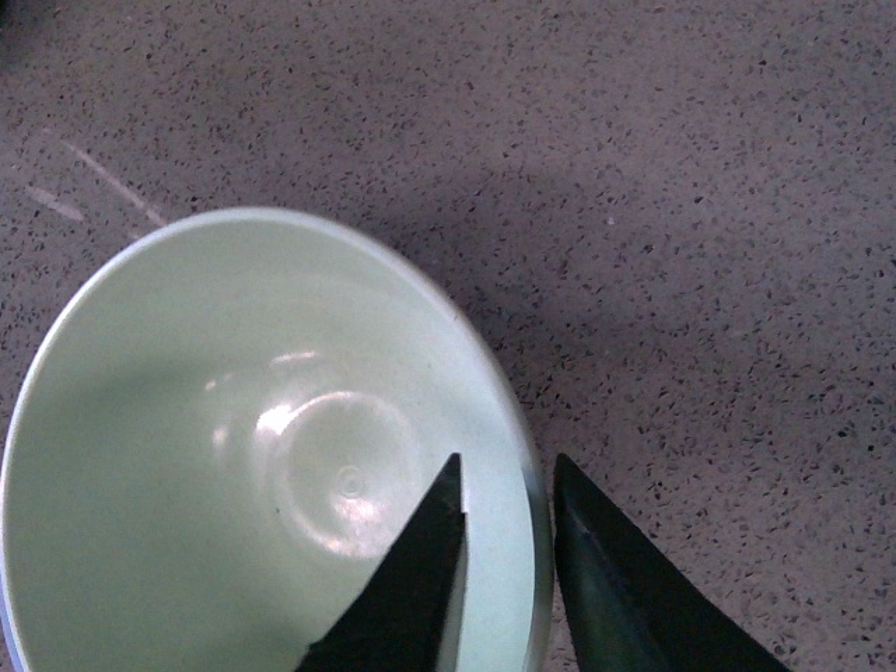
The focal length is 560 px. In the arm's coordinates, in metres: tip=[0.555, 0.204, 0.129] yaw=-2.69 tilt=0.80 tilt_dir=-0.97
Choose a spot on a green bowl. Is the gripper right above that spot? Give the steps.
Green bowl: pixel (238, 448)
Going straight down, the gripper lands at: (506, 479)
Error right in the picture ≈ -0.078 m
Error up in the picture ≈ 0.007 m
Picture right, in the arm's axes = (cos(yaw), sin(yaw)) = (cos(-2.69), sin(-2.69)) = (-0.900, -0.436)
Picture up, in the arm's axes = (-sin(yaw), cos(yaw)) = (0.436, -0.900)
Move = error right × picture right + error up × picture up = -0.078 × (-0.900, -0.436) + 0.007 × (0.436, -0.900) = (0.073, 0.028) m
New position = tip + move = (0.555, 0.204) + (0.073, 0.028) = (0.628, 0.232) m
Length of the move = √(0.073² + 0.028²) = 0.078 m
Lined up (within 0.02 m)? 0.078 ≥ 0.02, so no
